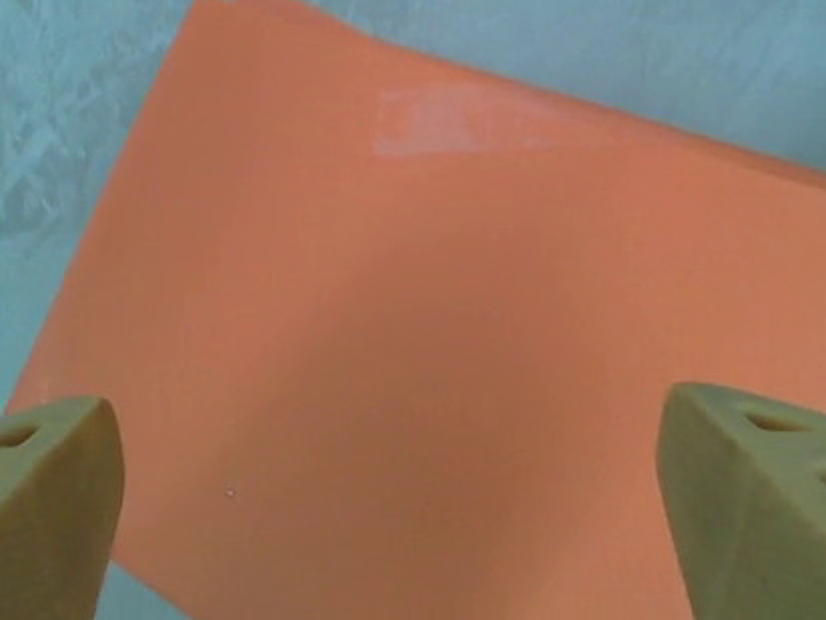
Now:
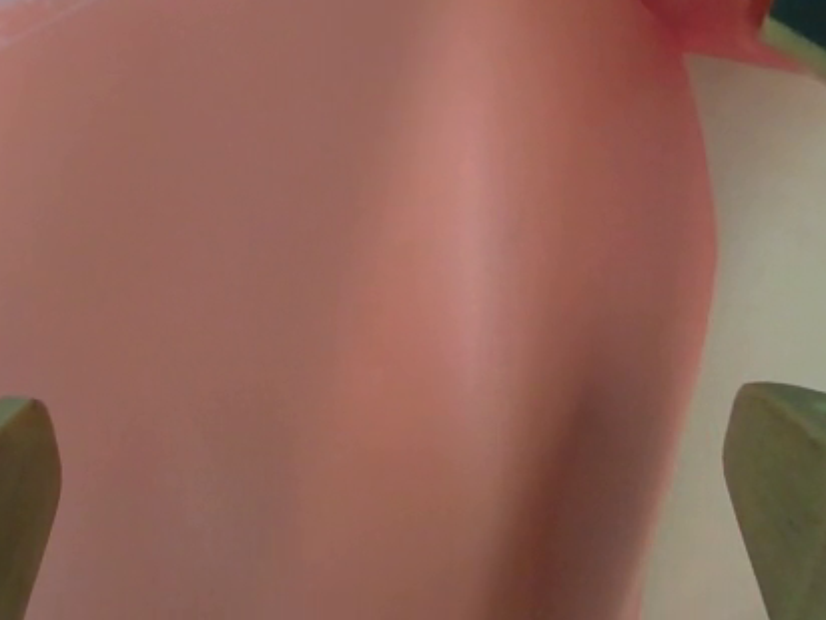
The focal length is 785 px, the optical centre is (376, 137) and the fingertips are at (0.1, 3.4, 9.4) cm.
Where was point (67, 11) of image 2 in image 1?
[595, 142]
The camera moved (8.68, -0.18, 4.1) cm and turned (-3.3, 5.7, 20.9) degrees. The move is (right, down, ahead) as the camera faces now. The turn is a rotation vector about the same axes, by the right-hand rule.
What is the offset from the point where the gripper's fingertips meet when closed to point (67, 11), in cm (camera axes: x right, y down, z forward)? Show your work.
Same point in image 1: (595, 142)
Lens distortion: small
Without the rotation = (595, 142) rotated by (3.3, -5.7, -20.9) degrees = (495, 35)
Shift in x = 495 - 67 = 428 px
Pixels from centre = 495 - 376 = 119 px
Depth = (focal length * move right - pixels from centre * move ahead) / shift = (785 * 8.68 - 119 * 4.1) / 428 = (6813.8 - 487.9) / 428 = 6325.9 / 428 = 14.8 cm
Right of the camera = (x - centre x) * depth / focal length = (67 - 376) * 14.8 / 785 = -5.8 cm
Down from the camera = (y - centre y) * depth / focal length = (11 - 137) * 14.8 / 785 = -2.4 cm
Offset = (right, down, depth) - fingertips = (-5.8, -2.4, 14.8) - (0.1, 3.4, 9.4) = (-5.9, -5.8, 5.4) cm
Between the fingers? no
